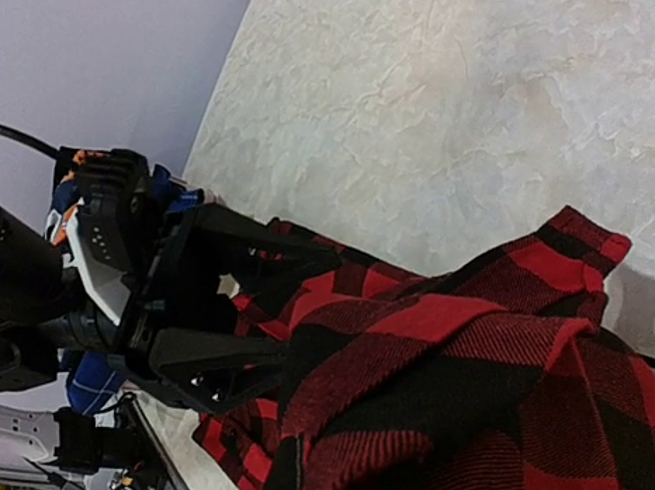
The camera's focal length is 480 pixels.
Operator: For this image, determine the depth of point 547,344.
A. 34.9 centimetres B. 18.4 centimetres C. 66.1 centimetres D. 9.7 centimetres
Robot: D. 9.7 centimetres
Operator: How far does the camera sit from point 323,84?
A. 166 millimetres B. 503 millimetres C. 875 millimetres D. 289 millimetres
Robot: B. 503 millimetres
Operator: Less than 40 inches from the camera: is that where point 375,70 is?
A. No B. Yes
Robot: B. Yes
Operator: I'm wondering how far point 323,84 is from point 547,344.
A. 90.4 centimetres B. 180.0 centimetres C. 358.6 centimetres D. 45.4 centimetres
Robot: D. 45.4 centimetres
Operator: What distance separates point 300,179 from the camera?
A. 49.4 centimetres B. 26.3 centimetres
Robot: A. 49.4 centimetres
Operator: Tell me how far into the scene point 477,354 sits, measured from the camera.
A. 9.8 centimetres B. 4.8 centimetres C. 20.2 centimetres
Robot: A. 9.8 centimetres
